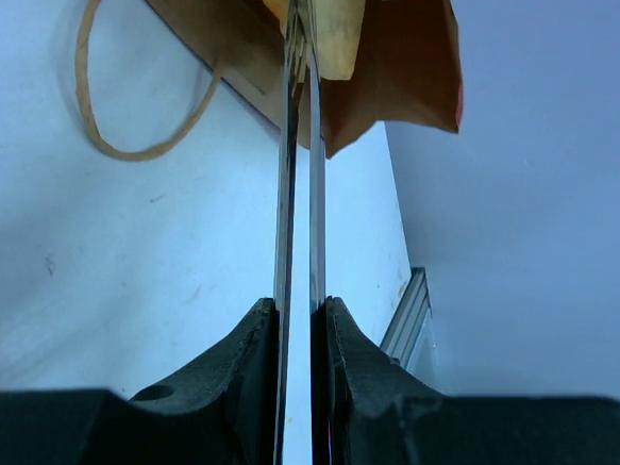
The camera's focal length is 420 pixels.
Does the camera see pixel <144, 175> from a shorter distance than pixel <454, 255>? Answer yes or no. -> yes
What's the z-distance of pixel <619, 56> from the camera? -> about 45.7 centimeters
Compute the depth of pixel <89, 350> in camera coordinates. -> about 18.4 centimeters
Pixel <403, 216> is how far from the camera? -> about 65.4 centimeters
i need the depth for pixel <584, 271> -> about 57.0 centimeters
